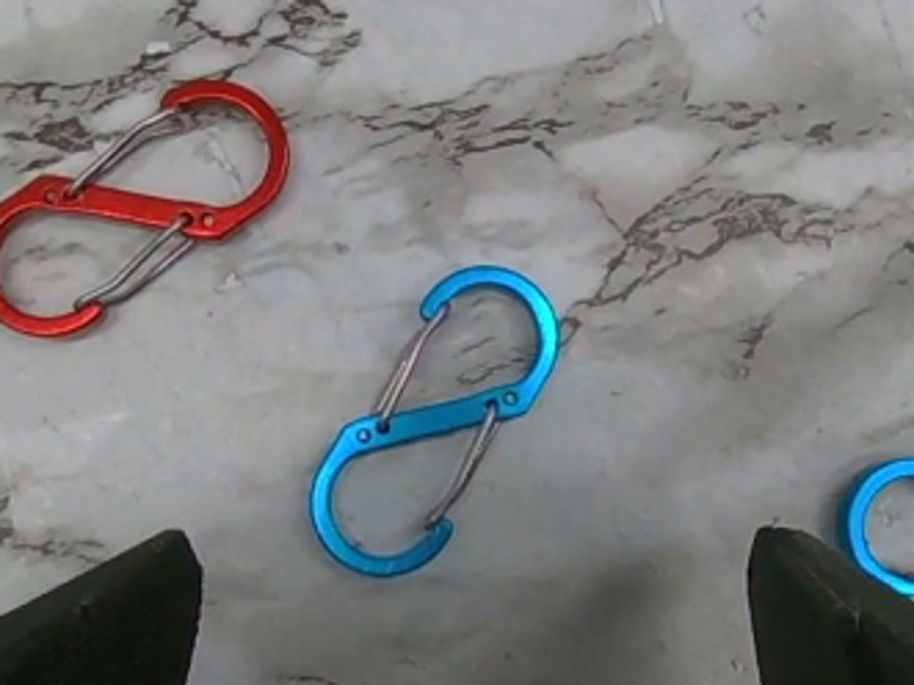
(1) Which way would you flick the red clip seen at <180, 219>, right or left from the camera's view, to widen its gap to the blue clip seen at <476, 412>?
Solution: left
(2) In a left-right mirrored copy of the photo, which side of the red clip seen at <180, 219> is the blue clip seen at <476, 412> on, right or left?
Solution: left
